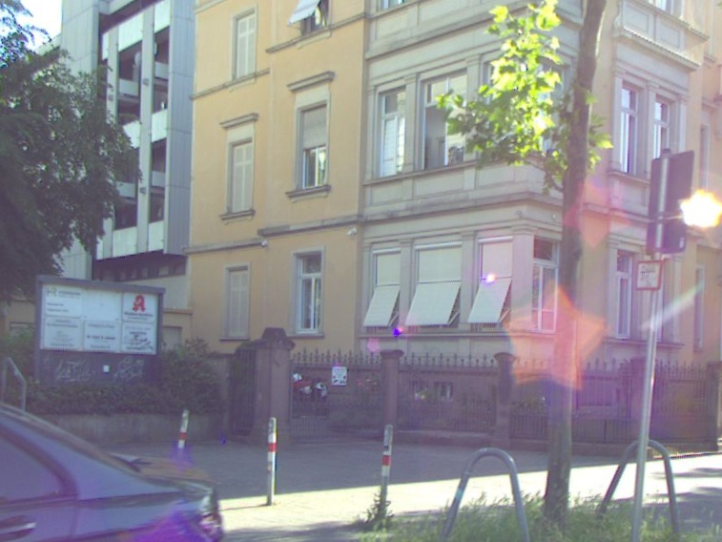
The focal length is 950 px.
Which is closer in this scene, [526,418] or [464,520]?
[464,520]

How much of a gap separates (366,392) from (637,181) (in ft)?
27.6

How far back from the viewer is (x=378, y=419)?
69.5 ft

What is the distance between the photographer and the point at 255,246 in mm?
29863

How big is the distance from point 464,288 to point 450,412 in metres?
2.84

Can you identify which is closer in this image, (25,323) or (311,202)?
(25,323)

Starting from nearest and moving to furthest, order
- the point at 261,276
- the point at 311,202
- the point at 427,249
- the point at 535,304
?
the point at 535,304
the point at 427,249
the point at 311,202
the point at 261,276

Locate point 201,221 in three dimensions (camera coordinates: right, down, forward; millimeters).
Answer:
(-5429, -1591, 32158)

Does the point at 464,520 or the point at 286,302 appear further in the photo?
the point at 286,302

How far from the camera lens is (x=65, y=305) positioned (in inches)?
634

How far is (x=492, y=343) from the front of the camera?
21.8 metres

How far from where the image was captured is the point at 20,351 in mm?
16024

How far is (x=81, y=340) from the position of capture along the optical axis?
1630 centimetres

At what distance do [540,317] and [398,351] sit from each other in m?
4.03

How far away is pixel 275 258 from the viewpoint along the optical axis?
27365mm

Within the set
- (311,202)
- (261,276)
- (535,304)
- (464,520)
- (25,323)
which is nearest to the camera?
(464,520)

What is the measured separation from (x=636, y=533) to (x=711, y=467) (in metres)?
8.88

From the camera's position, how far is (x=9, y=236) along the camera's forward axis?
20.4m

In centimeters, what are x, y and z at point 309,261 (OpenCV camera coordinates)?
(-149, -23, 2706)

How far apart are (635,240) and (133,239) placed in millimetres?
32492

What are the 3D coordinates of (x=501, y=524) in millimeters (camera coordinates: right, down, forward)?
(1101, 1932, 7433)

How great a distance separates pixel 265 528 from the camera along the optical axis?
8460 millimetres

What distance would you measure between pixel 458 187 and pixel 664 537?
15.5m
